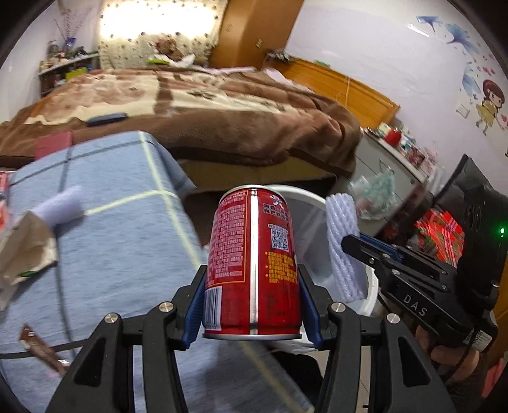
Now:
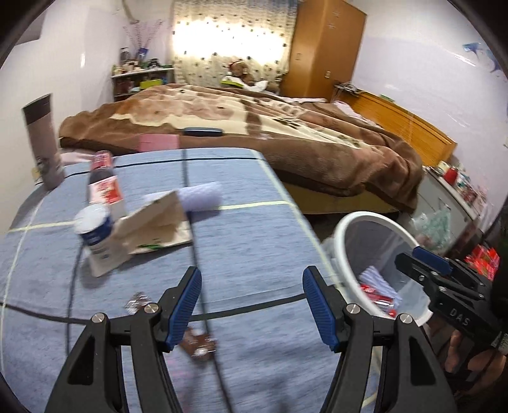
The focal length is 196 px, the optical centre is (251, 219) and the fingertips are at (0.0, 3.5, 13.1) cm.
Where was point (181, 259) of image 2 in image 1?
[50, 282]
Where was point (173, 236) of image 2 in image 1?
[41, 258]
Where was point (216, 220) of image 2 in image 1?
[80, 229]
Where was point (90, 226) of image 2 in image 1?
out of view
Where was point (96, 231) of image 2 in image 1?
out of view
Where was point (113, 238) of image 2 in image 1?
out of view
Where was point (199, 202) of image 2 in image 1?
[60, 213]
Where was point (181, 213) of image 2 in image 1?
[45, 231]
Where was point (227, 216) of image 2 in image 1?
[91, 222]
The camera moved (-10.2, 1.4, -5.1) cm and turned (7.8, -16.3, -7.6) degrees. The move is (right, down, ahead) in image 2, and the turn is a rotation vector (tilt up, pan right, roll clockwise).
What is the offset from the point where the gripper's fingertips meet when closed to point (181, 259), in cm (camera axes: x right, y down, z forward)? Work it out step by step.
In image 1: (50, 282)
Lens distortion: too large to triangulate
Depth by eye ≈ 21.1 cm
Right of the camera ≈ -8.0 cm
Down from the camera ≈ 4.5 cm
From the fingertips = (right, down, depth) - fingertips = (-8.0, 4.5, 21.1) - (0.0, 3.5, 13.1) = (-8.0, 1.0, 8.0) cm
Between the fingers? no
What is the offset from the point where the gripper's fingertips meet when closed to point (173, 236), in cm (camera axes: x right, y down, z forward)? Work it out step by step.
In image 1: (41, 258)
Lens distortion: too large to triangulate
Depth by eye ≈ 22.4 cm
Right of the camera ≈ -9.4 cm
Down from the camera ≈ 2.0 cm
From the fingertips = (right, down, depth) - fingertips = (-9.4, 2.0, 22.4) - (0.0, 3.5, 13.1) = (-9.4, -1.5, 9.3) cm
Between the fingers? no
